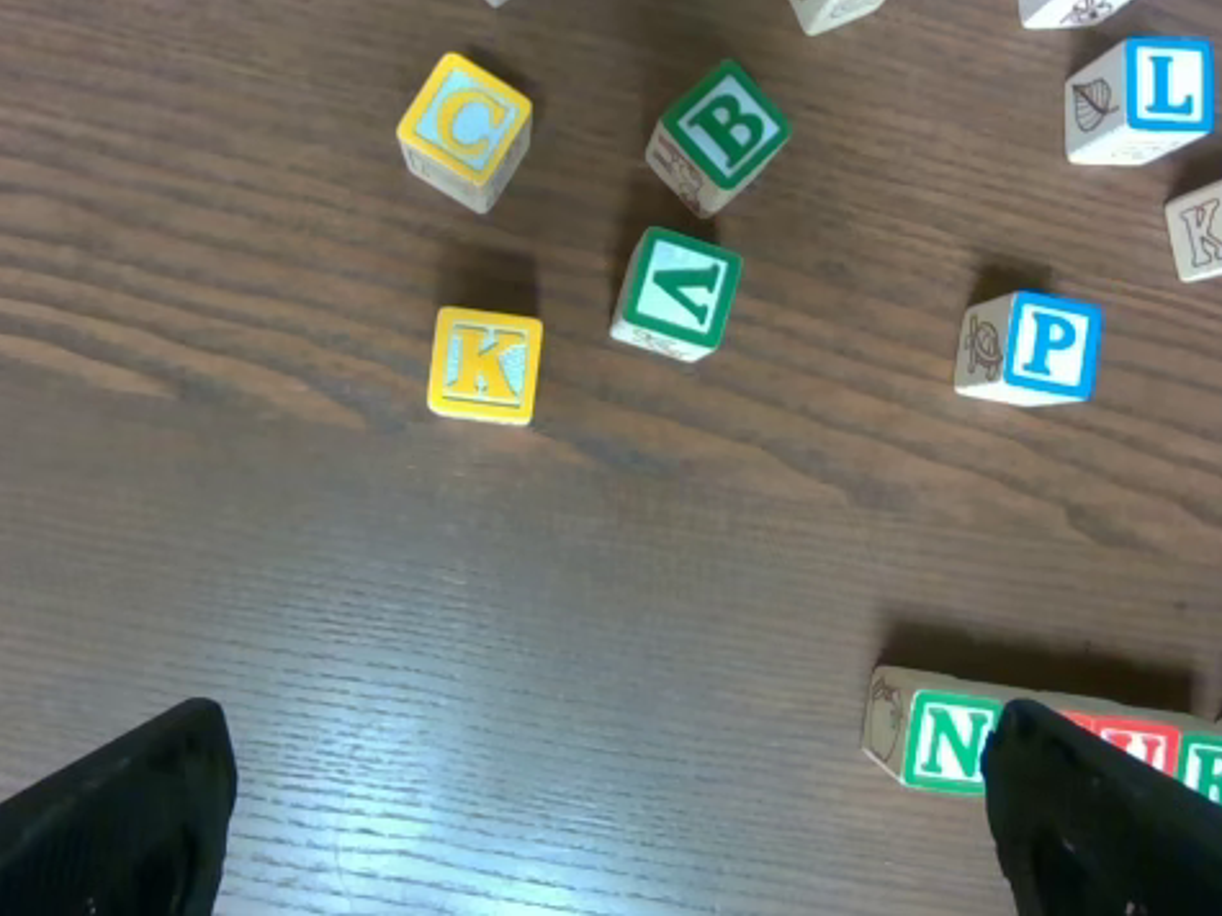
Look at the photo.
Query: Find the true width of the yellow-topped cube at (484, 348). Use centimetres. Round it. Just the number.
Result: 3
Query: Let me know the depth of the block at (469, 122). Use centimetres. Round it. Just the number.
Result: 24
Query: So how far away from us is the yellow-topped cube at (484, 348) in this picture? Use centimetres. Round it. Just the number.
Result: 24
